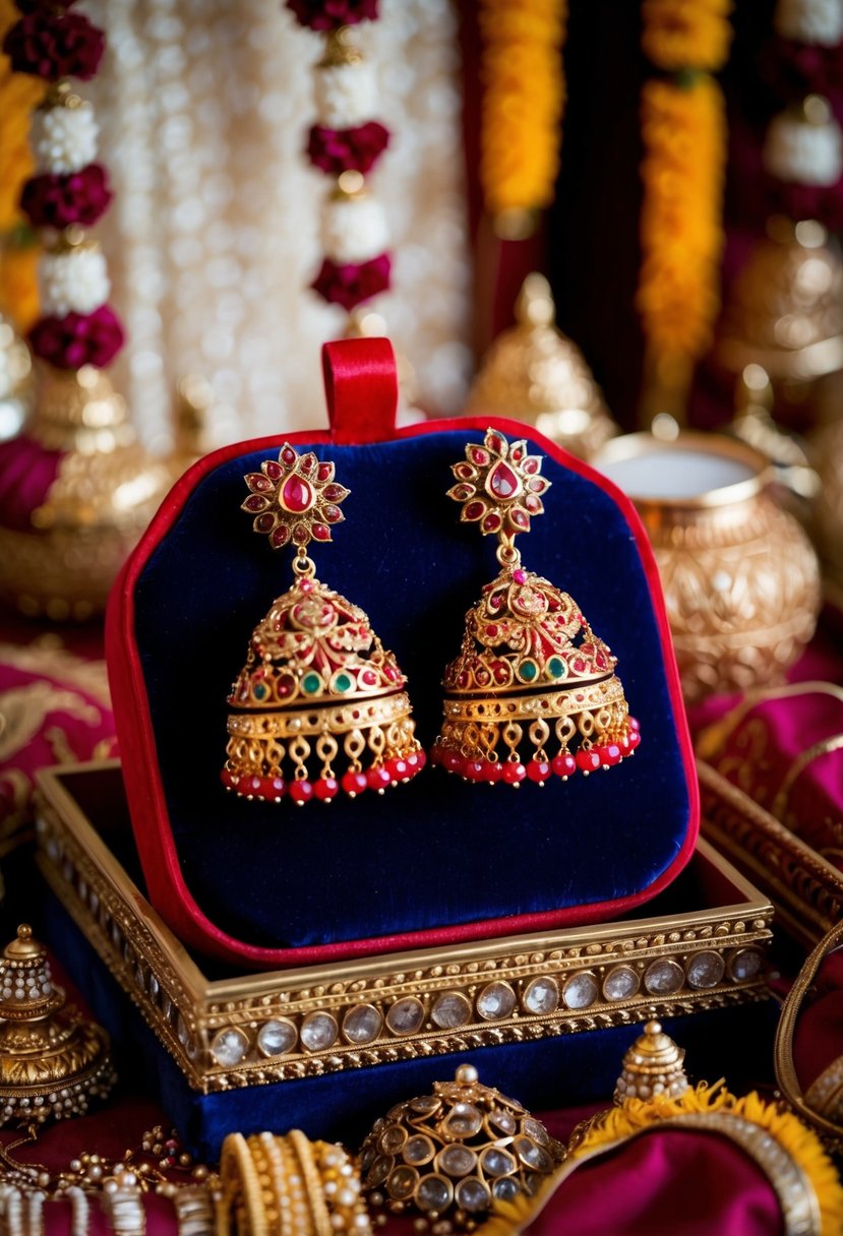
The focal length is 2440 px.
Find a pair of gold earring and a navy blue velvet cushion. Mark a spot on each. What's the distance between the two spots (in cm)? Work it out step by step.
Pair of gold earring: pixel (359, 685), depth ≈ 50.6 cm
Navy blue velvet cushion: pixel (422, 625), depth ≈ 53.9 cm
Difference in the image plane ≈ 1.8 cm
Depth difference = 53.9 − 50.6 = 3.3 cm
Total distance = √(difference in the image plane² + depth difference²) = √(1.8² + 3.3²) = 3.8 cm
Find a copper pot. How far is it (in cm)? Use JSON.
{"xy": [720, 556], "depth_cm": 65.2}
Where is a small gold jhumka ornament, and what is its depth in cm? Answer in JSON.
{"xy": [313, 664], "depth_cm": 50.5}
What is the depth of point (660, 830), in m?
0.539
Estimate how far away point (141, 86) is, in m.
0.775
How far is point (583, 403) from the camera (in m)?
0.777
